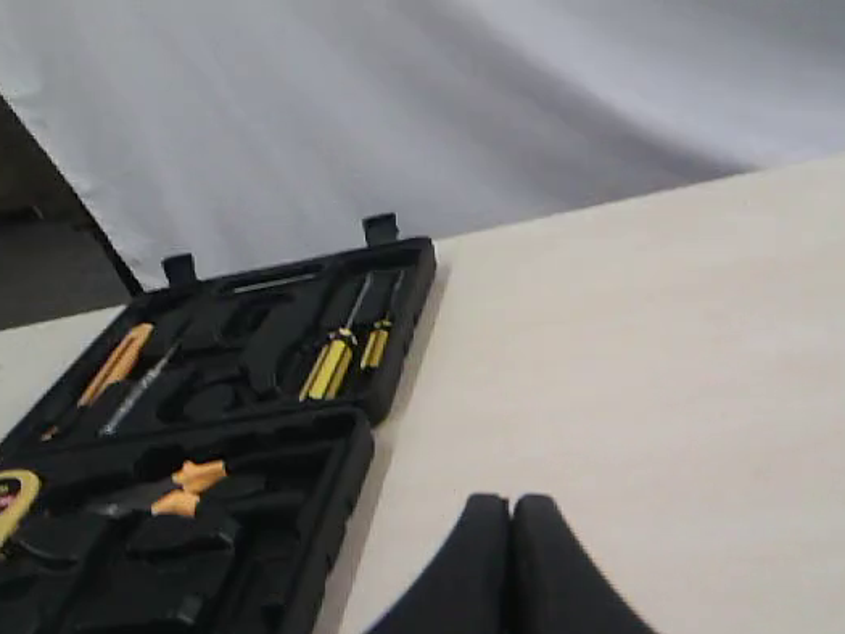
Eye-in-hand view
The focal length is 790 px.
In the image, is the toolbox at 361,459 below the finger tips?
No.
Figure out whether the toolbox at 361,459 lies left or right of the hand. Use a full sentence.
In the photo, the toolbox at 361,459 is found to the left of the gripper.
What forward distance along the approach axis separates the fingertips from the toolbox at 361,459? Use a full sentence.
Along where the gripper points, the separation between its tips and the toolbox at 361,459 is 297 millimeters.
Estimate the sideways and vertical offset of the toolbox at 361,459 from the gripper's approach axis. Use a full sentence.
Aligning the claw with the toolbox at 361,459 in the gripper frame takes 71 millimeters to the left and 136 millimeters down.
